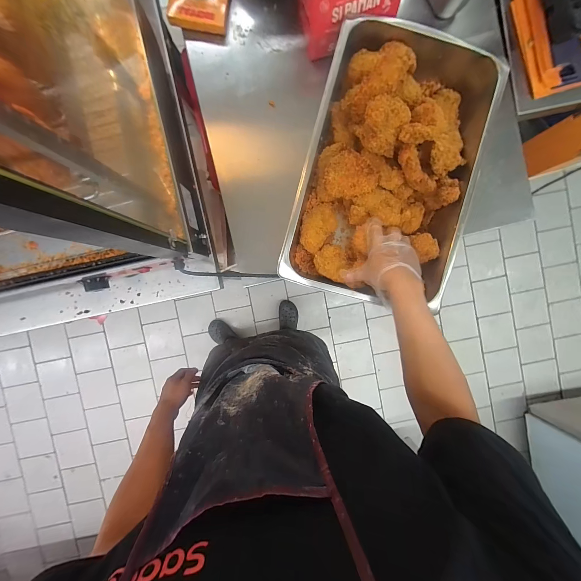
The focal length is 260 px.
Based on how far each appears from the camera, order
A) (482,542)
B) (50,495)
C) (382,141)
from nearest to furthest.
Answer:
(482,542)
(382,141)
(50,495)

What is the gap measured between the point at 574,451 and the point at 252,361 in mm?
1487

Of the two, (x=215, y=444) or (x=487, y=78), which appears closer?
(x=215, y=444)

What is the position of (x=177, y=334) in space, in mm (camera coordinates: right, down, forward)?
(-593, 231, 1367)

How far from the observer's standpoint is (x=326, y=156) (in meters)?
0.54

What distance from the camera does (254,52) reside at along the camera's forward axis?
1.900ft

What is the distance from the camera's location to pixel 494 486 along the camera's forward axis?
234 mm

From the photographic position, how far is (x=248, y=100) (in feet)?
1.91

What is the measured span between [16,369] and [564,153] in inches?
91.03

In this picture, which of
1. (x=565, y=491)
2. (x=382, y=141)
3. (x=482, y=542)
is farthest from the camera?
(x=565, y=491)

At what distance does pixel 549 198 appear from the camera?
1.36 m

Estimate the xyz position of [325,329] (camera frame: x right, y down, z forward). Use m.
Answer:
(0.190, 0.211, 1.407)

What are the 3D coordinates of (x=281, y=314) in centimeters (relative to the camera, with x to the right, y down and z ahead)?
(-4.7, 12.4, 135.0)

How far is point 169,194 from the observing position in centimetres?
44.2

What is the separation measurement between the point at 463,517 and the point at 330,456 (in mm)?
135

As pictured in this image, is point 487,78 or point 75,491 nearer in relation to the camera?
point 487,78

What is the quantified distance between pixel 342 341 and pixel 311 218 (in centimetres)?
96.2

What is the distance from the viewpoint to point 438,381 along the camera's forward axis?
373 mm

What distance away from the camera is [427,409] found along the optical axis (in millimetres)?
375

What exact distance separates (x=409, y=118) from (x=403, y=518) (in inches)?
23.10

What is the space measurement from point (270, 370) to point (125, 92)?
0.51 meters

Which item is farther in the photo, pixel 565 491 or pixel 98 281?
pixel 565 491

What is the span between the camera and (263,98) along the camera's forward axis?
0.58 metres
